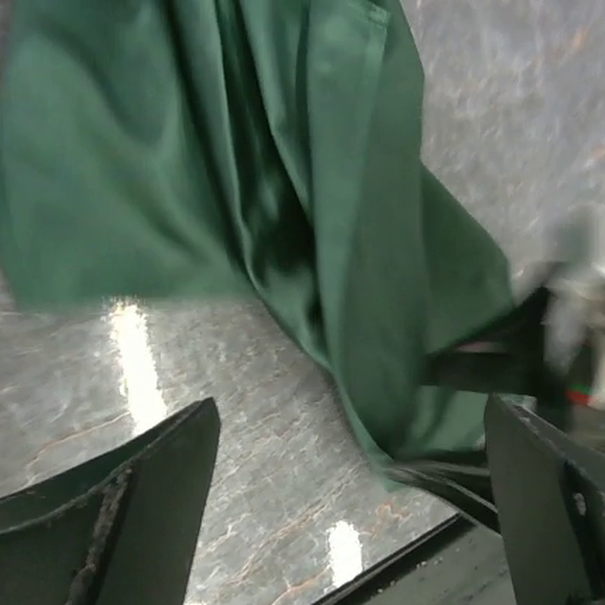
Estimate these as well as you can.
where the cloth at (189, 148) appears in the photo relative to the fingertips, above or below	above
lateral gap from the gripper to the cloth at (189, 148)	left by 7.9 centimeters
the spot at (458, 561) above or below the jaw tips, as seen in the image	below
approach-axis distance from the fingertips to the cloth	16.2 centimeters
